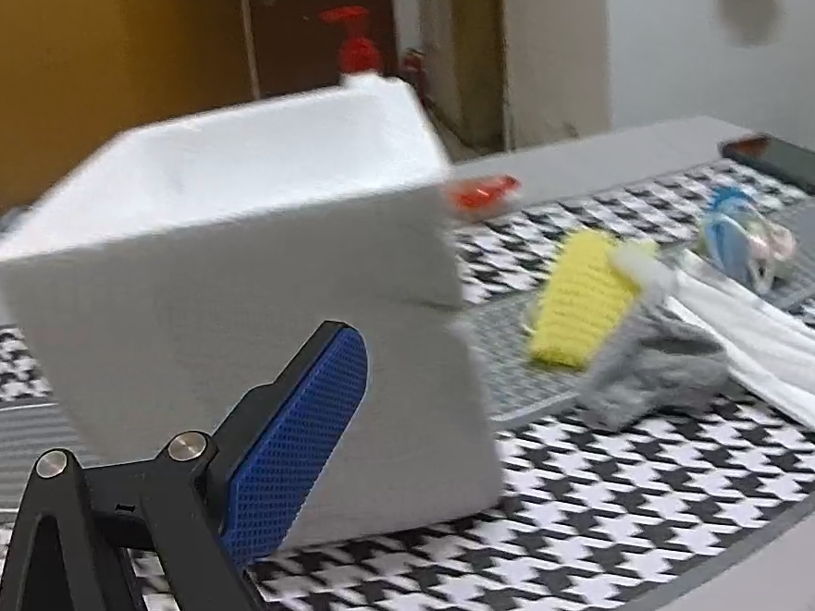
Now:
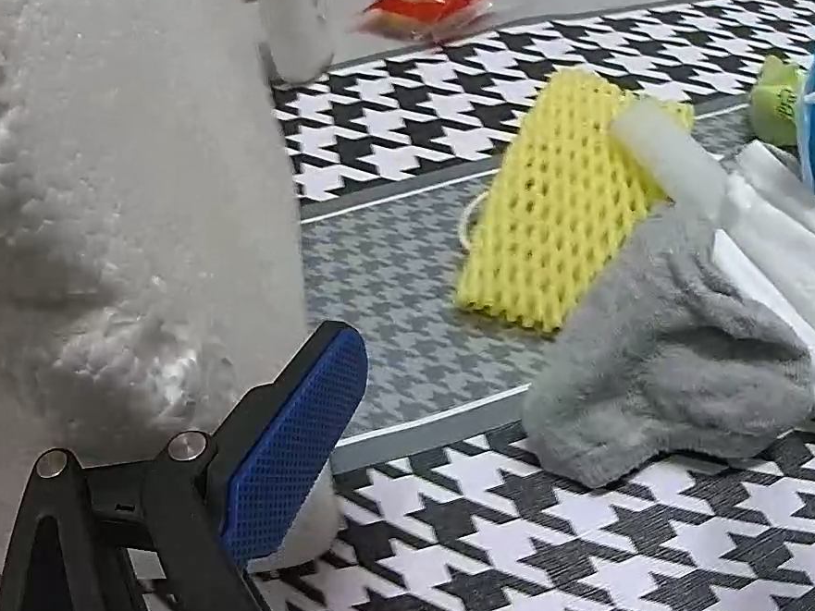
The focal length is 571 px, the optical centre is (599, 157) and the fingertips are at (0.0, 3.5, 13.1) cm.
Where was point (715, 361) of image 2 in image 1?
[673, 354]
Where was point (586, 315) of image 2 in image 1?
[603, 348]
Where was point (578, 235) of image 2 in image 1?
[596, 318]
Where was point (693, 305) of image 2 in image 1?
[656, 325]
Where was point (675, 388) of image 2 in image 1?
[653, 368]
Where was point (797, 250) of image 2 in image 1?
[715, 302]
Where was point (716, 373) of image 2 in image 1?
[673, 358]
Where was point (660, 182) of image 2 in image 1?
[637, 282]
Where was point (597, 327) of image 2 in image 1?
[609, 345]
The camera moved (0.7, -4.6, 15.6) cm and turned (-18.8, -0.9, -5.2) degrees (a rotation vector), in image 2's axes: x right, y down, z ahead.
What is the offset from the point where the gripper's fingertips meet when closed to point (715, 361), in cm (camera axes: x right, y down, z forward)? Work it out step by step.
Same point in image 1: (673, 354)
Lens distortion: small
Corrected for the turn = (673, 354) rotated by (18.8, 0.9, 5.2) degrees = (669, 166)
Disparity in y = 166 - 361 = -195 px
Pixels from centre = 166 - 157 = 9 px
Depth = (focal length × move down - pixels from centre × move ahead) / disparity = (571 × (-4.6) - 9 × 15.6) / (-195) = (-2626.6 - 140.4) / (-195) = -2767 / (-195) = 14.2 cm
Right of the camera ≈ 3.1 cm
Down from the camera ≈ 5.4 cm
From the fingertips = (right, down, depth) - fingertips = (3.1, 5.4, 14.2) - (0.0, 3.5, 13.1) = (3.1, 1.9, 1.1) cm
Between the fingers? no
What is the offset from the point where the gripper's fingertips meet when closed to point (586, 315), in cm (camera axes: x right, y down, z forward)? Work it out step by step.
Same point in image 1: (603, 348)
Lens distortion: small
Corrected for the turn = (603, 348) rotated by (18.8, 0.9, 5.2) degrees = (603, 154)
Disparity in y = 154 - 315 = -161 px
Pixels from centre = 154 - 157 = -3 px
Depth = (focal length × move down - pixels from centre × move ahead) / disparity = (571 × (-4.6) - (-3) × 15.6) / (-161) = (-2626.6 - (-46.8)) / (-161) = -2579.8 / (-161) = 16.0 cm
Right of the camera = (x - centre x) × depth / focal length = (586 - 599) × 16.0 / 571 = -0.4 cm
Down from the camera = (y - centre y) × depth / focal length = (315 - 157) × 16.0 / 571 = 4.4 cm
From the fingertips = (right, down, depth) - fingertips = (-0.4, 4.4, 16.0) - (0.0, 3.5, 13.1) = (-0.4, 0.9, 2.9) cm
Between the fingers? no
